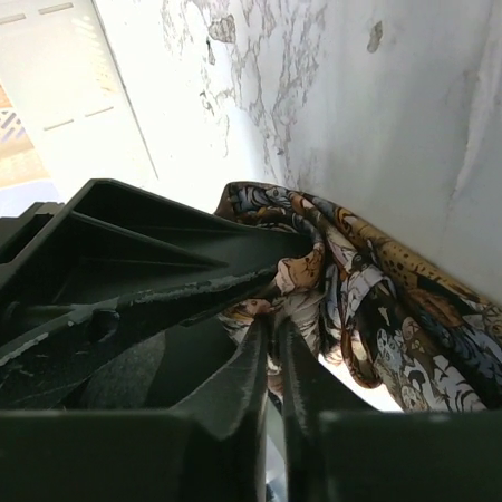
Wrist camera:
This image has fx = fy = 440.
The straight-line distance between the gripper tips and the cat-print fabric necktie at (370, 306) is 0.04 m.
